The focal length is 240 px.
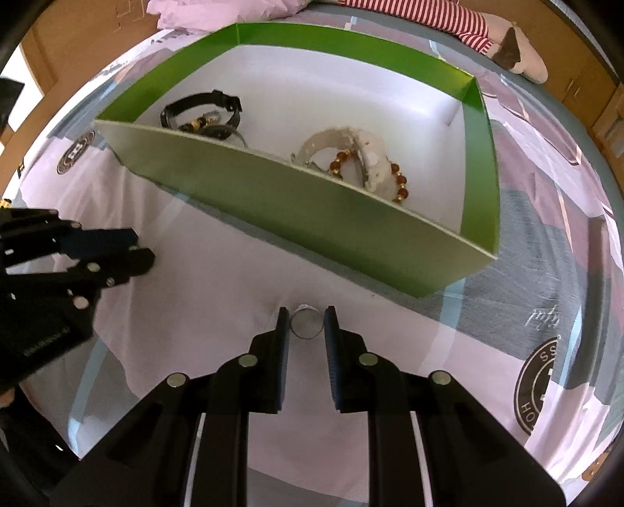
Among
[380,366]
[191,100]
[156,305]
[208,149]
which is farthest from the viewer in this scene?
[191,100]

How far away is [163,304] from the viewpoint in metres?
0.135

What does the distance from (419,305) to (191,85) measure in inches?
11.70

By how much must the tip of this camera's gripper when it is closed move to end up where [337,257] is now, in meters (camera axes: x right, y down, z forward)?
(0.016, -0.035, 0.012)

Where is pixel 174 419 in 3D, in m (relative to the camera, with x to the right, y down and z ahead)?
(-0.037, 0.046, 0.047)

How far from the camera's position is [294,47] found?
195 mm

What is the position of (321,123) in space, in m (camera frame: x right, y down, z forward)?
(0.011, -0.119, 0.195)

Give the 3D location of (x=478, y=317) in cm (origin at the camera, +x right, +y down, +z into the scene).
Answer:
(11.9, 4.4, 13.3)

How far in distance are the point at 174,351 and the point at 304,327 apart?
0.083 m

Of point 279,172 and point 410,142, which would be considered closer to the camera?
point 279,172

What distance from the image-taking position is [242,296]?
13.9 centimetres

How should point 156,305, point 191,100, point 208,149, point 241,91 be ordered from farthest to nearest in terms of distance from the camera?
point 241,91 > point 191,100 > point 156,305 > point 208,149

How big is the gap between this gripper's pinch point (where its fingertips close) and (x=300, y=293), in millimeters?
18

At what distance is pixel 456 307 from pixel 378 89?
0.745ft

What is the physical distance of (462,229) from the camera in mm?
114

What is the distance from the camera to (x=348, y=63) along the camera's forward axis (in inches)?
7.64

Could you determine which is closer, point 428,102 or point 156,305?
point 156,305

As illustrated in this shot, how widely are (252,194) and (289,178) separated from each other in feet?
0.110

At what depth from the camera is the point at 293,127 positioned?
0.192 meters

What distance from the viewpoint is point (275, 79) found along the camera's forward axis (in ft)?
0.746

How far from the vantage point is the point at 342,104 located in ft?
0.683

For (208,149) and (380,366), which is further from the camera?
(208,149)

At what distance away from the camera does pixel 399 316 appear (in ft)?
0.441

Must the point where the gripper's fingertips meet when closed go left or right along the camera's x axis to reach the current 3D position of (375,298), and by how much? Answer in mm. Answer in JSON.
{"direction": "right", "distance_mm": 39}

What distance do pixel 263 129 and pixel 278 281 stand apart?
13.7 centimetres

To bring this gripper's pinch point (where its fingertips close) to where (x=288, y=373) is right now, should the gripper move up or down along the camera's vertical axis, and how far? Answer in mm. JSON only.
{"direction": "down", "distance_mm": 31}
